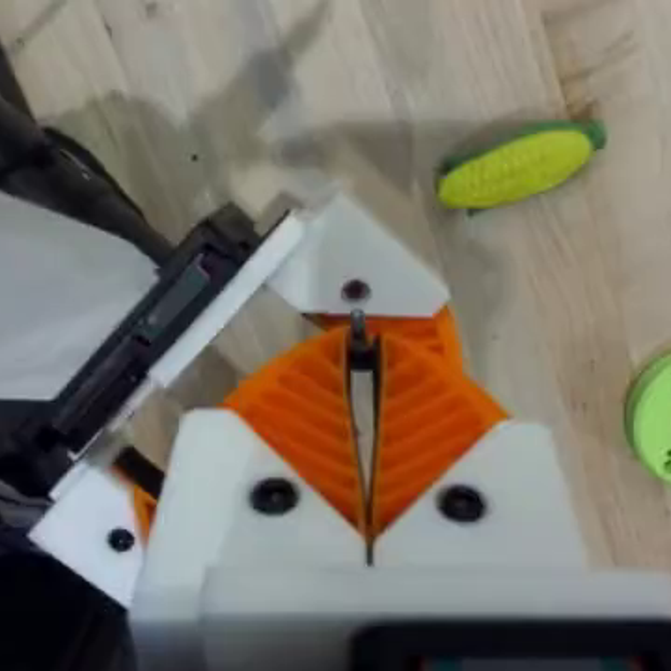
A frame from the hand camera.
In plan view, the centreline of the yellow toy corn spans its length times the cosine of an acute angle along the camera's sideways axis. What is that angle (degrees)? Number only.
22
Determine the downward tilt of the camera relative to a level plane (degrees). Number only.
75
